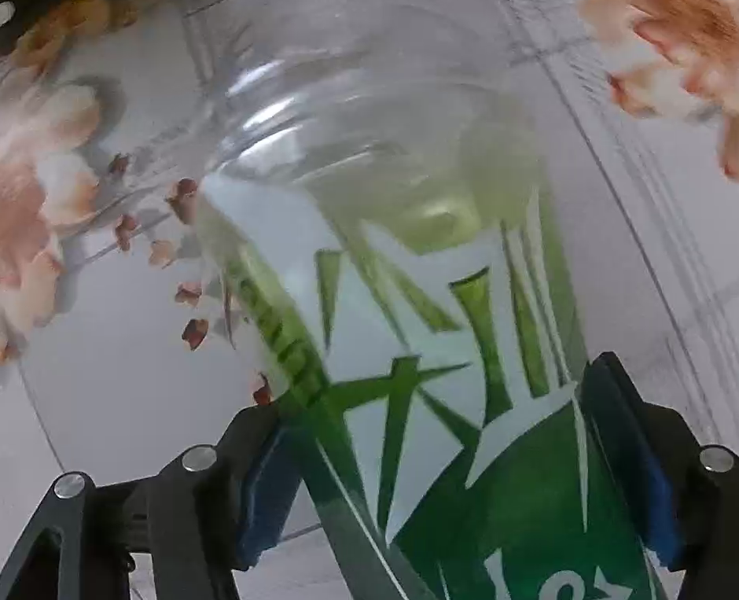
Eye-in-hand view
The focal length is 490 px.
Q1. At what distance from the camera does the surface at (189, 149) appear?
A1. 5.5 inches

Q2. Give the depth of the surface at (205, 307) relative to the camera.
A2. 5.4 inches

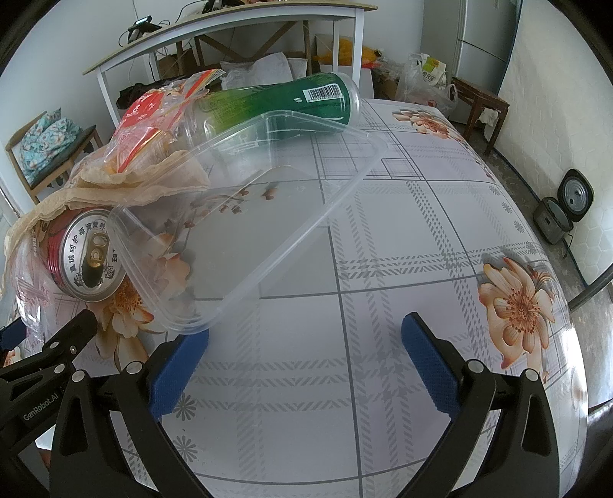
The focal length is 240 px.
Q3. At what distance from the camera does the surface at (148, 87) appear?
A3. 28.5 inches

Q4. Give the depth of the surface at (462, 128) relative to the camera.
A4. 51.8 inches

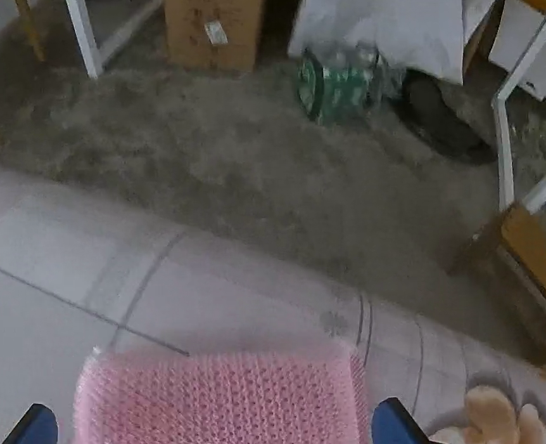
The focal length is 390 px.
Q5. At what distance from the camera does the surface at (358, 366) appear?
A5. 5.2 inches

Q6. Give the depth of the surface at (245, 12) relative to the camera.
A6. 31.7 inches

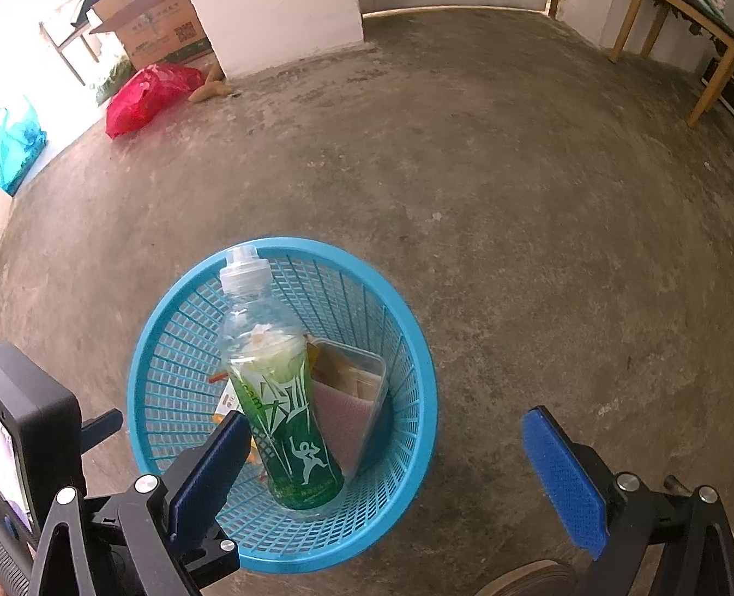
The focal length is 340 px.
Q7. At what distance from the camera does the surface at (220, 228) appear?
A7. 21.5 inches

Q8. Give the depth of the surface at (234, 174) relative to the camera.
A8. 23.3 inches

